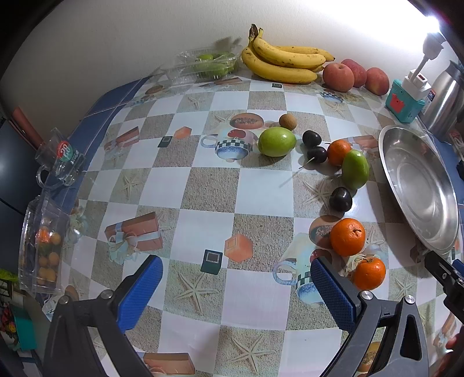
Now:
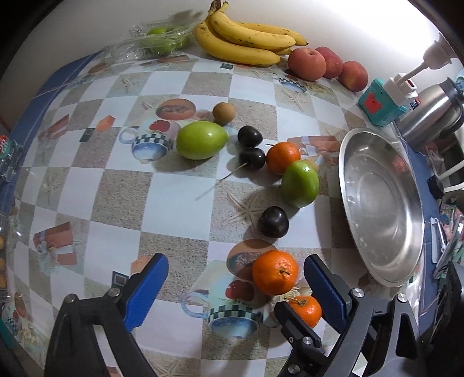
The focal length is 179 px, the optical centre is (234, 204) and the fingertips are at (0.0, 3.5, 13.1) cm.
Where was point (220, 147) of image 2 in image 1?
[292, 147]
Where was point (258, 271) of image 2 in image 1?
[337, 233]
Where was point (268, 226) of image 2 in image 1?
[338, 202]
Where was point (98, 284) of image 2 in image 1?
[187, 264]
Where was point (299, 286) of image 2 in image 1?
[364, 254]
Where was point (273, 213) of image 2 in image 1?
[340, 191]
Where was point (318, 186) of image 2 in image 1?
[368, 173]
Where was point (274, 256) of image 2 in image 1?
[347, 220]
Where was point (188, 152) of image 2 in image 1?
[270, 151]
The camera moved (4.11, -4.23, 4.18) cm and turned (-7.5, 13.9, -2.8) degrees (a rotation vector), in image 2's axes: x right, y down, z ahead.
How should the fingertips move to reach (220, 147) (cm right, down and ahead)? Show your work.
Same point in image 1: (292, 147)
Lens distortion: too large to triangulate
Estimated depth ≈ 16.9 cm
Right of the camera ≈ -1.4 cm
Down from the camera ≈ -5.6 cm
Offset = (right, down, depth) - fingertips = (-1.4, -5.6, 16.9) - (0.0, 3.5, 13.1) = (-1.4, -9.1, 3.8) cm
Between the fingers? no
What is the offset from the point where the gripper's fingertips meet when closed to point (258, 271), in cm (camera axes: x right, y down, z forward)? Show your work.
Same point in image 1: (337, 233)
Lens distortion: significant, but it mostly cancels in the depth
With the camera's turn undone = (337, 233) rotated by (7.5, -13.9, 2.8) degrees = (284, 211)
Shift in y = 211 - 271 = -60 px
Pixels from centre = 211 - 204 = 7 px
Depth = (focal length × move down - pixels from centre × move ahead) / shift = (179 × (-4.23) - 7 × 4.18) / (-60) = (-757.17 - 29.26) / (-60) = -786.43 / (-60) = 13.1 cm
Right of the camera ≈ 1.9 cm
Down from the camera ≈ 5.2 cm
Offset = (right, down, depth) - fingertips = (1.9, 5.2, 13.1) - (0.0, 3.5, 13.1) = (1.9, 1.7, 0.0) cm
Between the fingers? maybe
